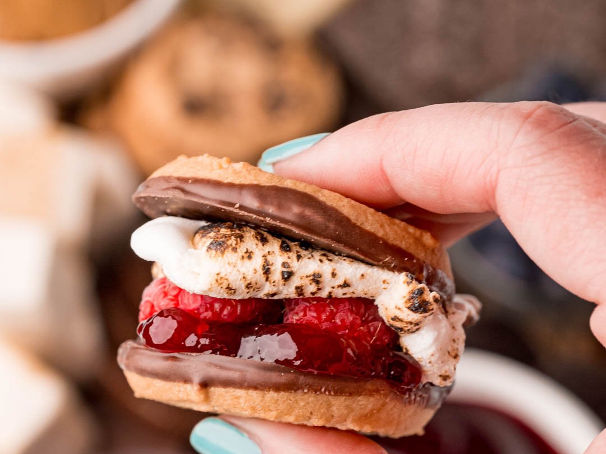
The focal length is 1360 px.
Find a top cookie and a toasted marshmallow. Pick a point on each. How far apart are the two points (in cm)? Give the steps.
Top cookie: at (294, 216), depth ≈ 23.0 cm
Toasted marshmallow: at (307, 277), depth ≈ 23.9 cm
Difference in the image plane ≈ 1.1 cm
Depth difference = 23.9 - 23.0 = 0.9 cm
Straight-line distance = sqrt(difference in the image plane^2 + depth difference^2) = sqrt(1.1^2 + 0.9^2) = 1.4 cm
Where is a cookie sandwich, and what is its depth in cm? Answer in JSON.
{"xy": [291, 304], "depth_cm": 25.2}
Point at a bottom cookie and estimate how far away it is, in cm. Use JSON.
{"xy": [301, 404], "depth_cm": 23.1}
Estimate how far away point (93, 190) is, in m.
0.392
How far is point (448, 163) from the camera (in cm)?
24.3
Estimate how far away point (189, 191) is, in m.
0.233
